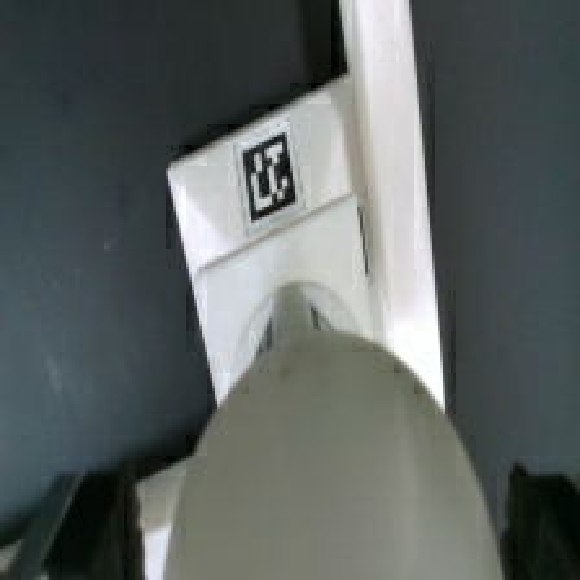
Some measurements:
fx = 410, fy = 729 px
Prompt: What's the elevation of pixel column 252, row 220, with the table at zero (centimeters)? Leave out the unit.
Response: 2.3

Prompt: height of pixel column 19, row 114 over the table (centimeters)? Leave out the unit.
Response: 0.0

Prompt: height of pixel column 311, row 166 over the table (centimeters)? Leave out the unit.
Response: 1.9

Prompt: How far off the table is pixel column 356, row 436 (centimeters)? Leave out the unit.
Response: 14.0

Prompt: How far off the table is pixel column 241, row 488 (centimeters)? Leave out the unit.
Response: 14.1

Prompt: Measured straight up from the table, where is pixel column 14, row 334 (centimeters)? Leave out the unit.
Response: 0.0

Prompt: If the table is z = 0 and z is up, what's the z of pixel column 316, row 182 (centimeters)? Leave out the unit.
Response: 2.1

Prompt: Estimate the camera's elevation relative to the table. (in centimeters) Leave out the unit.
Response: 19.6

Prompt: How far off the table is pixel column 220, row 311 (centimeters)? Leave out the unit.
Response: 6.3

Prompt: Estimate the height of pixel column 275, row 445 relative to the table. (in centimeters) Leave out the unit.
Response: 13.9

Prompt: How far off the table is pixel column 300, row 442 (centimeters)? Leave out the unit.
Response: 13.9

